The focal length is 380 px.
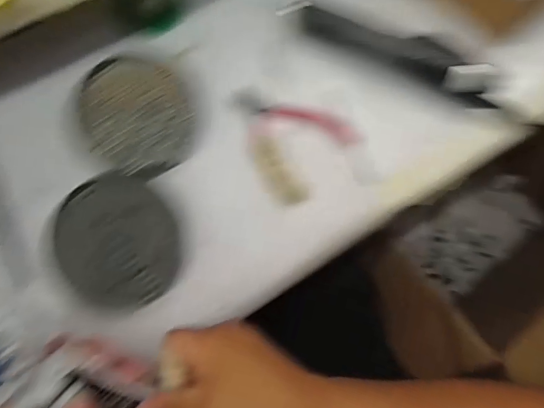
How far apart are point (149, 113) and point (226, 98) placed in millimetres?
72

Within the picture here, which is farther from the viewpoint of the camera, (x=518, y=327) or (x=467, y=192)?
(x=467, y=192)

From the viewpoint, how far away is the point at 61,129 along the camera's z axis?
1.135 feet

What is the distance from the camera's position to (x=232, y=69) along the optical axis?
36.3 centimetres

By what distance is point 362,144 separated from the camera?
35.8cm

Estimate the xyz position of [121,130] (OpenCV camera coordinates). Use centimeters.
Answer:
(-13.5, -6.6, 33.8)

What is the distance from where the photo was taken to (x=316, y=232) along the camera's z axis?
33.5cm

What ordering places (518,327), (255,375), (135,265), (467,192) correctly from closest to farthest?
(255,375), (135,265), (518,327), (467,192)

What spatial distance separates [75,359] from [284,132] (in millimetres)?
246

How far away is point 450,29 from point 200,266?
32.7 centimetres

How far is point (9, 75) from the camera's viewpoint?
324 millimetres

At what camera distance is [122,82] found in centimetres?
34.5

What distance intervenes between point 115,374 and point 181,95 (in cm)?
24.0

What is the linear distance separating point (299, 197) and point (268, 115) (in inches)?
3.36

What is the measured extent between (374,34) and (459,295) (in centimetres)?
88.3

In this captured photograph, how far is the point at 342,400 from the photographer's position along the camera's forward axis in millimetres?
247

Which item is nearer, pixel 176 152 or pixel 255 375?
pixel 255 375

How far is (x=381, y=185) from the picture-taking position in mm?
344

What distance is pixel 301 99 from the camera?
1.202ft

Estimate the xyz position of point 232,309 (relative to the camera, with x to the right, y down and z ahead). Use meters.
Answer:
(-0.034, 0.092, 0.329)

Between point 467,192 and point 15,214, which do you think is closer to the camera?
point 15,214

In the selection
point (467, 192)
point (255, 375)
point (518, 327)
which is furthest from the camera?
point (467, 192)

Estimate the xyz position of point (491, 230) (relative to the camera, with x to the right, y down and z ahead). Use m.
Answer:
(0.591, 0.070, 1.012)
